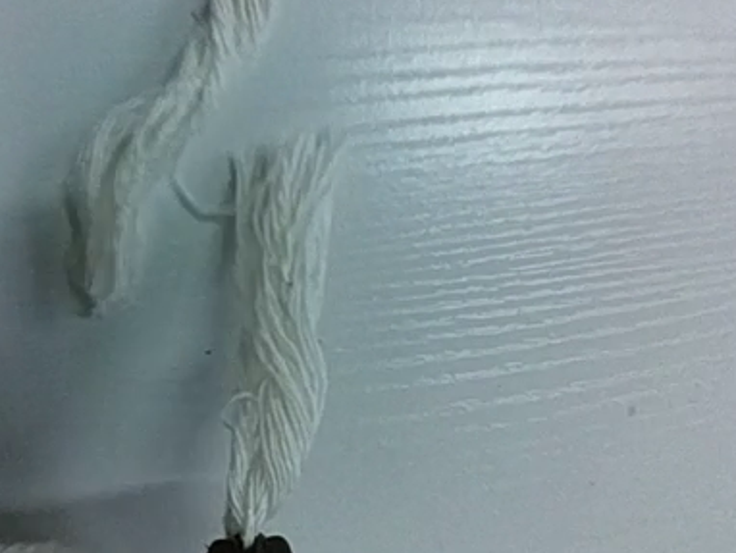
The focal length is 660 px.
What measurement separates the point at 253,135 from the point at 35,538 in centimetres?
9.5

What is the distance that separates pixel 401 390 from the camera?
0.125 m

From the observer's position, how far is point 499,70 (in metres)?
0.120

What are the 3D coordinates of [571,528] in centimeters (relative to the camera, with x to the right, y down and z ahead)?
(4.7, 5.6, 13.6)

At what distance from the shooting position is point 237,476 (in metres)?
0.119

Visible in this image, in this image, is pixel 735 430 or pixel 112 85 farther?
pixel 735 430

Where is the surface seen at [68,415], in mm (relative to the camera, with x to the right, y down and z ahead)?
(-57, 28, 116)

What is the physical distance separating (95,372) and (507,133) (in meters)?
0.090

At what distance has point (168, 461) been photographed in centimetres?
12.0

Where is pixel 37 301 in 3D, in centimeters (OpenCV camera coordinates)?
(-6.1, 0.5, 11.2)

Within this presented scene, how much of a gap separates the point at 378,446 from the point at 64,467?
0.062 m

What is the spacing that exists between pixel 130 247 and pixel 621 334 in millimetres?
99

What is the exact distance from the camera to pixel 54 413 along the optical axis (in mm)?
115

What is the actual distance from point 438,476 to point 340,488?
2.0cm

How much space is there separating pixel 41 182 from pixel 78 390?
0.040 m

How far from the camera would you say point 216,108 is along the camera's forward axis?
4.44 inches

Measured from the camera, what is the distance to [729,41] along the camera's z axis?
12.8 centimetres

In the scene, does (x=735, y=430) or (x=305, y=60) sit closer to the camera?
(x=305, y=60)

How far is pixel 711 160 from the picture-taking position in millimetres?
130

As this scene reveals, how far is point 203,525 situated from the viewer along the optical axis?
0.123 meters
